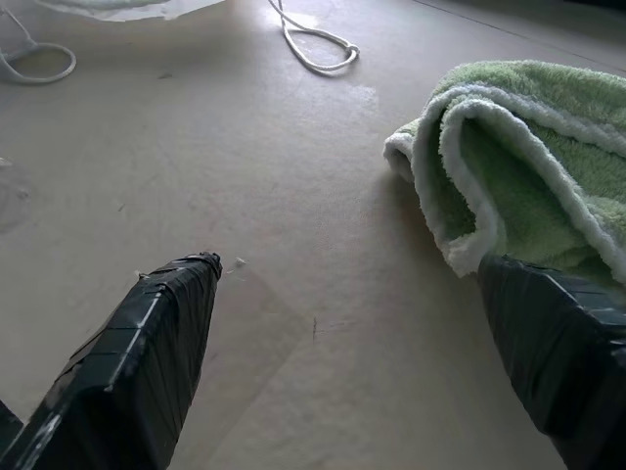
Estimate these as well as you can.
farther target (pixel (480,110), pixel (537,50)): Pixel (537,50)
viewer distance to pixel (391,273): 170mm
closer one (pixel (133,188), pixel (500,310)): Pixel (500,310)
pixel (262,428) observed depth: 133mm
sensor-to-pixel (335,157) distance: 216mm
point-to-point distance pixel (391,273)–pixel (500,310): 79mm
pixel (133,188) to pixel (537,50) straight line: 302mm
